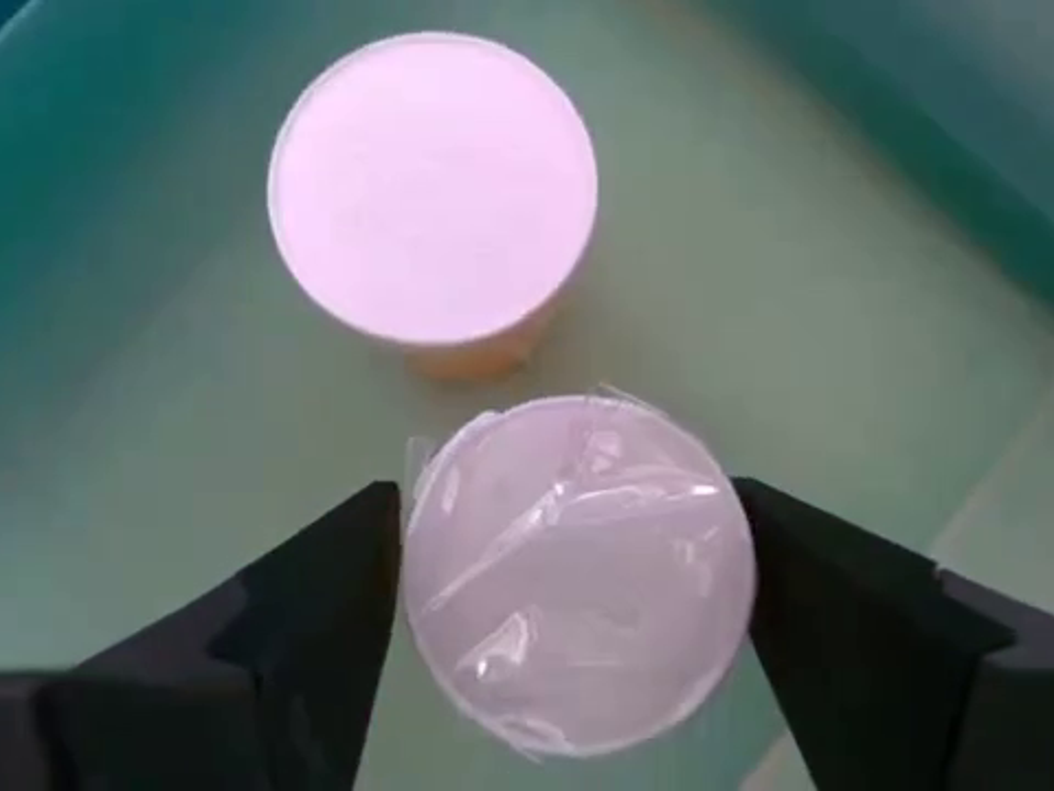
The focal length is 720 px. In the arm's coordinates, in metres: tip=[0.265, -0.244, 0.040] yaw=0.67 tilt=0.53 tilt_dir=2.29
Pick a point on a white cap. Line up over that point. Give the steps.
White cap: at (576, 576)
Spot straight below the gripper: (578, 518)
Gap right in the image ≈ -0.002 m
Gap up in the image ≈ -0.006 m
Image right, in the arm's axes = (cos(yaw), sin(yaw)) = (cos(0.67), sin(0.67)) = (0.784, 0.621)
Image up, in the arm's axes = (-sin(yaw), cos(yaw)) = (-0.621, 0.784)
Move = gap right · image right + gap up · image up = -0.002 · (0.784, 0.621) + (-0.006) · (-0.621, 0.784) = (0.002, -0.006) m
Goal = tip + move = (0.265, -0.244) + (0.002, -0.006) = (0.267, -0.250) m
Length of the move = √(0.002² + (-0.006)²) = 0.006 m
Lined up already (within 0.02 m)? 0.006 < 0.02, so yes
